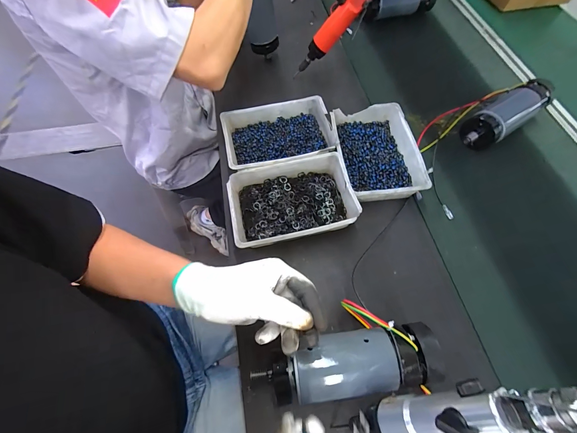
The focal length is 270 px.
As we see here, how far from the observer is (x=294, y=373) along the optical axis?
0.321 m

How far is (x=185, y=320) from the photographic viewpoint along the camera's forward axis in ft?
1.693

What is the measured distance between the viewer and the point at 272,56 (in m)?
0.682

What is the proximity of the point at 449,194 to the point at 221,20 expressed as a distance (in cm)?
48.7

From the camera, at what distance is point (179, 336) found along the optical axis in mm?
502

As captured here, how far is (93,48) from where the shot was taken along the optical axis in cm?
39.1

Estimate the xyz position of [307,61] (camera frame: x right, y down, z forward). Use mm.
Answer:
(43, -352, 605)

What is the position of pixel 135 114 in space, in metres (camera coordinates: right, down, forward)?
(-0.332, -0.222, 0.579)

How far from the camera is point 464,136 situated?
53.9cm

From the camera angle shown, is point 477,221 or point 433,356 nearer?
point 433,356

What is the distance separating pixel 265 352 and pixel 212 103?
2.213 ft

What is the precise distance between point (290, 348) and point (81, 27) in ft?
1.651

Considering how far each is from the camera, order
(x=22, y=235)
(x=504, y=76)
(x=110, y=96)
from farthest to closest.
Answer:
(x=504, y=76) > (x=110, y=96) > (x=22, y=235)

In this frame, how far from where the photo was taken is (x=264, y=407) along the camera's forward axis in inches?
13.54

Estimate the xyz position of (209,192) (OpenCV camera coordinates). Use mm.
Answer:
(-229, -71, 777)

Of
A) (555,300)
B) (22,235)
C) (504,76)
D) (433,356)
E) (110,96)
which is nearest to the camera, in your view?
(22,235)

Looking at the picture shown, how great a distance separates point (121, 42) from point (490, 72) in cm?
81.8

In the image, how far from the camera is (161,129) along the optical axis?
575mm

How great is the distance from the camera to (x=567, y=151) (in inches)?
22.42

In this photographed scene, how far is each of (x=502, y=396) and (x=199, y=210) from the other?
0.950m

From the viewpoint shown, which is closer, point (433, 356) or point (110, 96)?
point (433, 356)

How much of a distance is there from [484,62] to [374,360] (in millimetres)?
789

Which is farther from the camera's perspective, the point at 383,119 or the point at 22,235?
the point at 383,119
